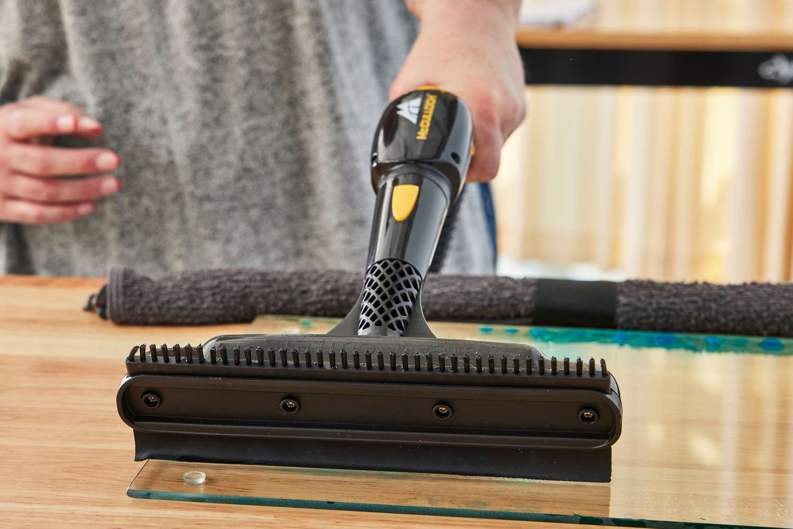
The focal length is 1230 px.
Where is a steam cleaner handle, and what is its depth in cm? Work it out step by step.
Location: (417, 174)
Edges: (398, 259), (436, 88)
Size in pixels = sqrt((436 - 398)^2 + (259 - 88)^2) = 175 px
True size: about 11.9 cm
Depth = focal length * true size / size in pixels = 1230 * 11.9 / 175 = 83.6 cm
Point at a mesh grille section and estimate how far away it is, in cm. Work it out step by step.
Location: (388, 297)
Edges: (375, 334), (401, 261)
Size in pixels = sqrt((401 - 375)^2 + (334 - 261)^2) = 77 px
True size: about 4.8 cm
Depth = focal length * true size / size in pixels = 1230 * 4.8 / 77 = 76.7 cm
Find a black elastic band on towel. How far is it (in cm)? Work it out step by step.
Location: (575, 303)
Edges: (536, 302), (616, 304)
Size in pixels = sqrt((616 - 536)^2 + (304 - 302)^2) = 80 px
True size: about 5.8 cm
Depth = focal length * true size / size in pixels = 1230 * 5.8 / 80 = 89.2 cm
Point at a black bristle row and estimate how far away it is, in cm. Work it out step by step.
Location: (369, 359)
Edges: (127, 355), (607, 367)
Size in pixels = sqrt((607 - 127)^2 + (367 - 355)^2) = 480 px
True size: about 25.4 cm
Depth = focal length * true size / size in pixels = 1230 * 25.4 / 480 = 65.1 cm
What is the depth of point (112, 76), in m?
1.17
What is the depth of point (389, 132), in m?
0.85
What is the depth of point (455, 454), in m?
0.66
